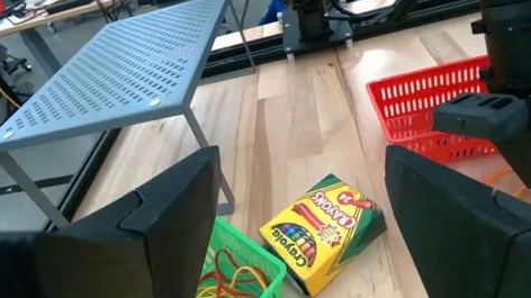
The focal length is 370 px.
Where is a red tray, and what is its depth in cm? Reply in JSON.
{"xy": [407, 93], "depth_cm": 44.4}
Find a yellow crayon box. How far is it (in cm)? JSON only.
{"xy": [317, 234], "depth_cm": 32.9}
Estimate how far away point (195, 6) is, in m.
0.568
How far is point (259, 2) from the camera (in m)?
2.628
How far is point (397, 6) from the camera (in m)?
0.624
